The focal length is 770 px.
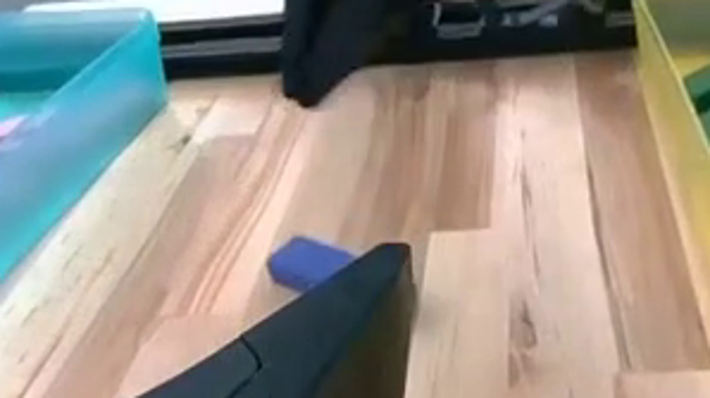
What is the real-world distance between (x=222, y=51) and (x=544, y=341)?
0.384m

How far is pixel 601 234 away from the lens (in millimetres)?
392

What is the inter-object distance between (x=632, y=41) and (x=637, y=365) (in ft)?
1.010

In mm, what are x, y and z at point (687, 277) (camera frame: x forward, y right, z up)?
(353, 160, -39)

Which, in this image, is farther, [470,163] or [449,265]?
[470,163]

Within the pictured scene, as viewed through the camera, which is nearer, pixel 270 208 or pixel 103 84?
pixel 270 208

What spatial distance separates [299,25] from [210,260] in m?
0.189

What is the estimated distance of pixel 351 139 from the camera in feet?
1.697

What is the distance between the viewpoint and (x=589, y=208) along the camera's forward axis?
410mm

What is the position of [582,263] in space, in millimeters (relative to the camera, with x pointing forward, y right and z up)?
(379, 114, -33)

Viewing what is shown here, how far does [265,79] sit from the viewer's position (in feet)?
2.014

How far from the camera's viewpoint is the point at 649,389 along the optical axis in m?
0.310

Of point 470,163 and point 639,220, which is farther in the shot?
point 470,163

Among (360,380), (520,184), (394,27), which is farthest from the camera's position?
(520,184)

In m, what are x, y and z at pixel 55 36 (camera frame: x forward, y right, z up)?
(0.622, -0.219, 0.123)

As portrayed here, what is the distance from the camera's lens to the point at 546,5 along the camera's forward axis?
56.6 centimetres

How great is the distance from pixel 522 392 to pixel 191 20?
477 mm

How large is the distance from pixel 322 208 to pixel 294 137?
9.0 cm

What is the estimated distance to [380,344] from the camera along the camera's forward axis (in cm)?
8.8

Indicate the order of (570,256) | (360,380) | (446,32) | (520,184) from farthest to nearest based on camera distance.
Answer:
1. (446,32)
2. (520,184)
3. (570,256)
4. (360,380)

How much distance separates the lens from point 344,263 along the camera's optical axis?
0.402 metres

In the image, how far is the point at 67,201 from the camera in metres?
0.512

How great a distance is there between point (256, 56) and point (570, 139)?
0.875 ft
